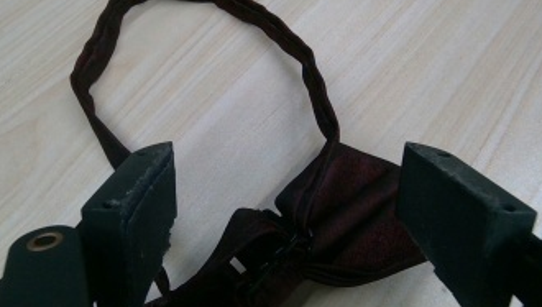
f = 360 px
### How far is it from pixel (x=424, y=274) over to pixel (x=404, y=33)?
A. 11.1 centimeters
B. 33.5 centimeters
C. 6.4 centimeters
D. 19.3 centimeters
A.

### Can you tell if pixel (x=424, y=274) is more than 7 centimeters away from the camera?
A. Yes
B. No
A.

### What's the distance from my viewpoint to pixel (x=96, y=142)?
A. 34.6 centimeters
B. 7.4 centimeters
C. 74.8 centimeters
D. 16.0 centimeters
D.

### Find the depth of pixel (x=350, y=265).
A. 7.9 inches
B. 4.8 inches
B.

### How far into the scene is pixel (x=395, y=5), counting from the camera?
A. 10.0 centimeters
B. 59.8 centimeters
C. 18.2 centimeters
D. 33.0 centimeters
C.

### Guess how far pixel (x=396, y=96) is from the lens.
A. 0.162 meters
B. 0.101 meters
A.

